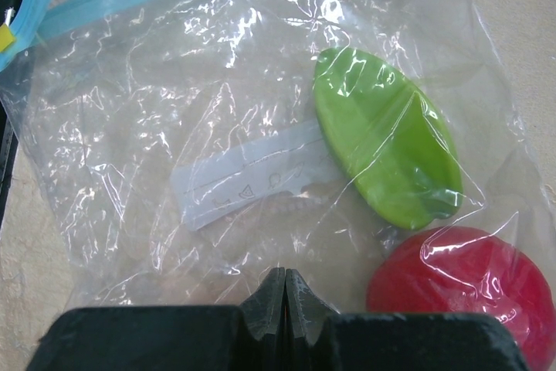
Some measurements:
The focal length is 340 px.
Query: how far forward along the approach axis is the green leaf relative to the finger tips
Measure in m. A rough figure will do. Return JSON.
Result: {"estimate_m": 0.04}
Query: My fingers vs the green leaf: how far apart, left to right, in m? A rough figure will do. Return JSON. Count left as positive.
Result: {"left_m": -0.04}
